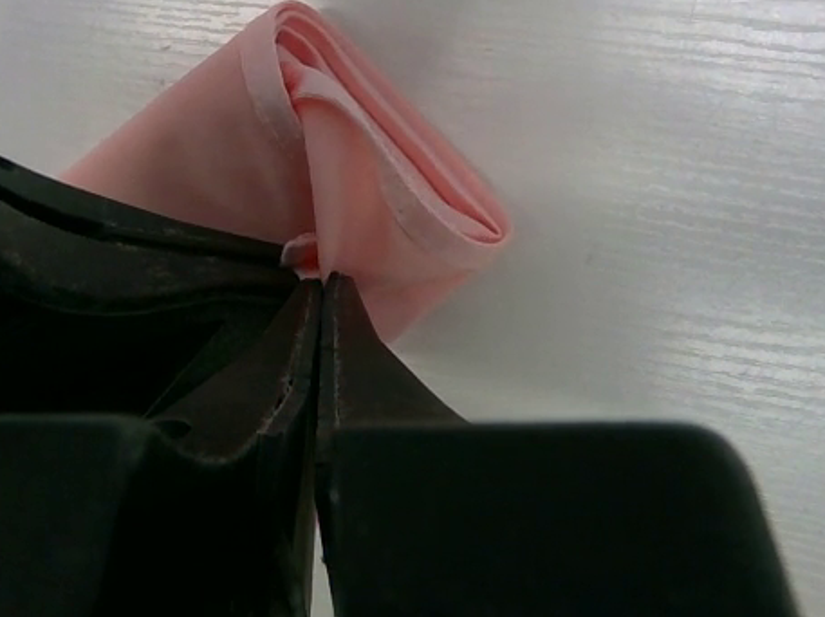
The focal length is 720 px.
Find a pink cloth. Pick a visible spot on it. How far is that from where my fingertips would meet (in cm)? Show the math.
Where the fingertips would meet: pixel (326, 296), depth ≈ 14.9 cm
Pink cloth: pixel (286, 143), depth ≈ 15.4 cm
Ahead = object depth - fingertip depth = 15.4 - 14.9 = 0.5 cm
Right of the fingertips ≈ -0.9 cm
Down from the fingertips ≈ -3.2 cm
Total distance = sqrt(ahead^2 + right^2 + down^2) = sqrt(0.5^2 + (-0.9)^2 + (-3.2)^2) = 3.4 cm
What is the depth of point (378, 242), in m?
0.149
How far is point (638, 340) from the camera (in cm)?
15.8
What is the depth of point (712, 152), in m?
0.147
